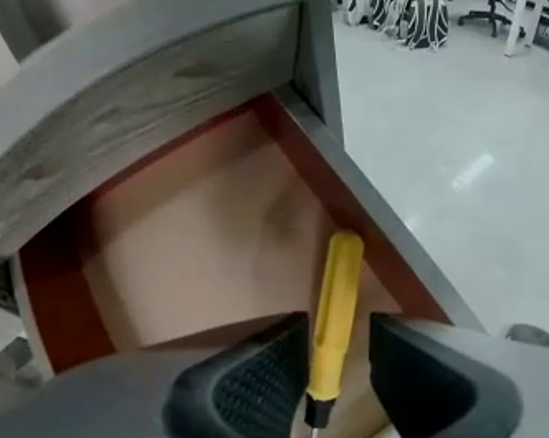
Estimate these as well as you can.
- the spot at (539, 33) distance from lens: 1.068 meters
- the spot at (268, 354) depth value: 0.091 meters
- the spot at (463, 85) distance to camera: 1.081 meters
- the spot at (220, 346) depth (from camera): 0.090 meters
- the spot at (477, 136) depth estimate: 0.876 meters
